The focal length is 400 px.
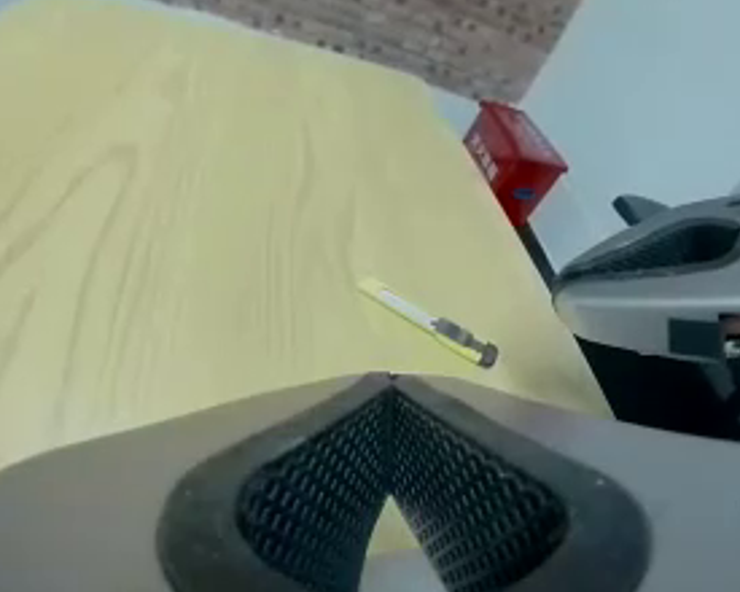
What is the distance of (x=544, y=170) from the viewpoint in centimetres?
107.1

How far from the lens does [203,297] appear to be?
214 millimetres

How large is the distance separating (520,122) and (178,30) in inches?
43.02

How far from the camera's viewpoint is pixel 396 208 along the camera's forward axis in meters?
0.320

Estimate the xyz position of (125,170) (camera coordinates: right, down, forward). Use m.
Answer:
(-0.166, -0.076, 0.241)

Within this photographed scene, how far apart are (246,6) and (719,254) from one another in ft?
5.396

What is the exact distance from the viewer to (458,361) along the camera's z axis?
0.248 metres

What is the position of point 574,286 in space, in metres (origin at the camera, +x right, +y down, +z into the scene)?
(0.091, -0.001, 0.172)

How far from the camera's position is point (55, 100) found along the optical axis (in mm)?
249

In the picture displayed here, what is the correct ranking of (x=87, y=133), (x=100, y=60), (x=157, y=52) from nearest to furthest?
(x=87, y=133) < (x=100, y=60) < (x=157, y=52)

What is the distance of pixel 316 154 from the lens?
32.8cm

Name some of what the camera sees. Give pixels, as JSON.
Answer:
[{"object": "knife", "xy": [431, 326]}]

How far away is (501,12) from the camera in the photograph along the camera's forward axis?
1332 millimetres

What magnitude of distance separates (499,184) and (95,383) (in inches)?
44.11

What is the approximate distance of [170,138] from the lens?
27.5cm

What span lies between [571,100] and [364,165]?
151.3 cm

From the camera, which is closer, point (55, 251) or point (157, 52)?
point (55, 251)

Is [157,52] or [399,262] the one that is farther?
[157,52]
